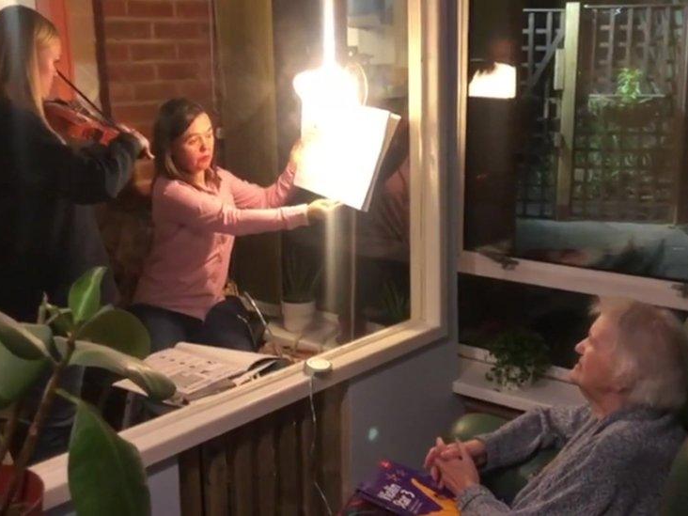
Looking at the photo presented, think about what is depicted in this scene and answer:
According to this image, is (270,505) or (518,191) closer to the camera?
(270,505)

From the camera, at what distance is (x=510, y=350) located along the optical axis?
2.63m

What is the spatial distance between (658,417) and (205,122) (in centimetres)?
138

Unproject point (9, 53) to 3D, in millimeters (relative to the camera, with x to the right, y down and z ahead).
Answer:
(-745, -457, 1896)

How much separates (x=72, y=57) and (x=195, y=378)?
843mm

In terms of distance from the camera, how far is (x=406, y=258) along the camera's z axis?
2.69 m

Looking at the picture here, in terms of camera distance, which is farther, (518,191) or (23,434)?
(518,191)

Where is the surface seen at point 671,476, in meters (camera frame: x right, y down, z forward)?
(0.52, 0.35, 1.33)

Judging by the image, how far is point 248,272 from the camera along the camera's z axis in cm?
245

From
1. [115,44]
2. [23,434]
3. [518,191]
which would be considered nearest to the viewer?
[23,434]

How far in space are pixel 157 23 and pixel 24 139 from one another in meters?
0.59

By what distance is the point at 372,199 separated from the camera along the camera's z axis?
8.36 ft

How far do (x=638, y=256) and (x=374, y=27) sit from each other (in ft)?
3.33

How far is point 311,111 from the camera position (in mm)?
2442

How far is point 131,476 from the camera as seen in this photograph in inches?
43.4

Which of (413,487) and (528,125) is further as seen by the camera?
(528,125)

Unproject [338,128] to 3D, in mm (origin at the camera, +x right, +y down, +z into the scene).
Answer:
(-15, -372, 2436)

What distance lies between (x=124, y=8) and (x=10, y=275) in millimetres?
792

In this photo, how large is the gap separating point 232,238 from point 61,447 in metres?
0.79

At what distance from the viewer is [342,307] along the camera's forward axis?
8.52 feet

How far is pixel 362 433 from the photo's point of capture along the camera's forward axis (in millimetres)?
2443

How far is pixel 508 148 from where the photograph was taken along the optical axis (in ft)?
8.64

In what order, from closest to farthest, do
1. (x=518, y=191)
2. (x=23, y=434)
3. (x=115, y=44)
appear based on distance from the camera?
(x=23, y=434)
(x=115, y=44)
(x=518, y=191)
